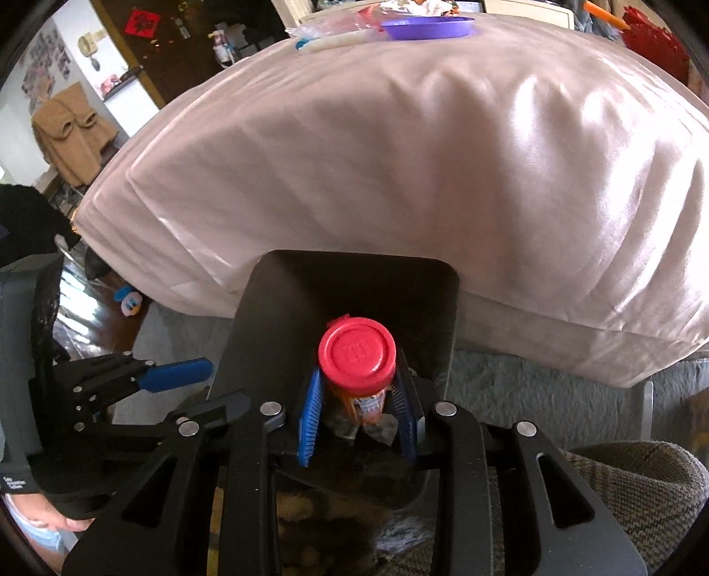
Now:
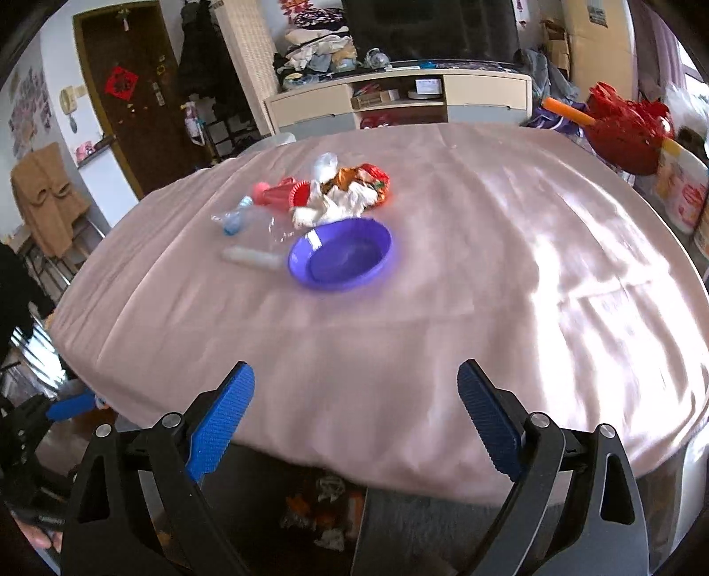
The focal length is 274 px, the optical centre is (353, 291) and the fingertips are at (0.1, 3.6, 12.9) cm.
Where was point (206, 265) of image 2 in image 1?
[279, 62]
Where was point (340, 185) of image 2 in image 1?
[416, 2]
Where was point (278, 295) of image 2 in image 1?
[368, 44]
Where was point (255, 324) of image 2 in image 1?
[347, 55]
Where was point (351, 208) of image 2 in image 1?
[430, 11]
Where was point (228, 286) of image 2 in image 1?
[308, 59]
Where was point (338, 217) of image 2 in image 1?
[421, 14]
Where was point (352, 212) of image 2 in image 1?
[431, 13]
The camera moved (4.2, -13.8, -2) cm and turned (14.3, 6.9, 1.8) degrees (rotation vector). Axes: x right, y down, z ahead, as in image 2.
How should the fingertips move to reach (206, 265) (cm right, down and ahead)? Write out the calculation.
Match in image 1: (279, 62)
Lens distortion: too large to triangulate
Depth by eye ≈ 24.3 cm
Right of the camera ≈ -14.7 cm
Down from the camera ≈ -2.6 cm
From the fingertips = (right, down, depth) - fingertips = (-14.7, -2.6, 24.3) - (0.1, 3.6, 12.9) = (-14.8, -6.2, 11.4) cm
Between the fingers? no
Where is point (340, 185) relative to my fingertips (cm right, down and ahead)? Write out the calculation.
Match in image 1: (416, 2)
Lens distortion: too large to triangulate
Depth by eye ≈ 22.7 cm
Right of the camera ≈ -1.2 cm
Down from the camera ≈ -9.3 cm
From the fingertips = (right, down, depth) - fingertips = (-1.2, -9.3, 22.7) - (0.1, 3.6, 12.9) = (-1.3, -12.9, 9.8) cm
Between the fingers? no
